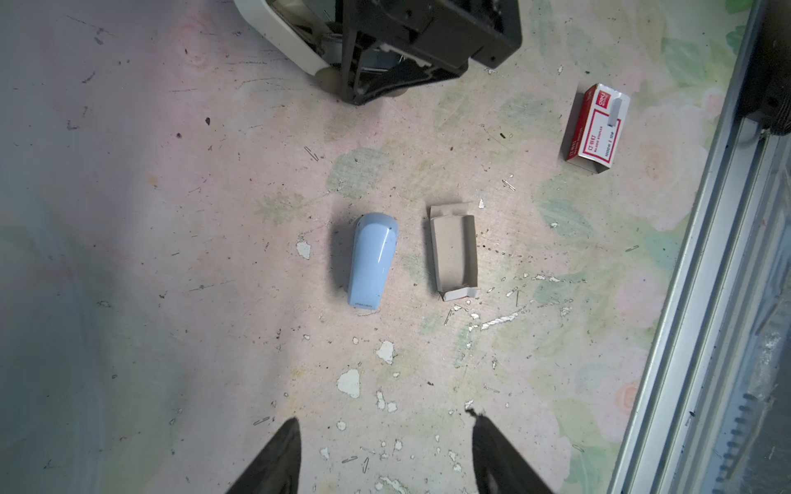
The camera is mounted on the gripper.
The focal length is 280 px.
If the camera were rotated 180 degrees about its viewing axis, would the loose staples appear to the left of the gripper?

no

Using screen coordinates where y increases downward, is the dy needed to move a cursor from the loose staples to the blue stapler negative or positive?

positive

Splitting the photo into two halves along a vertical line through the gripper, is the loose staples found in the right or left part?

left

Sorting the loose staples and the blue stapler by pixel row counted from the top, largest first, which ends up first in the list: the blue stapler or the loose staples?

the blue stapler

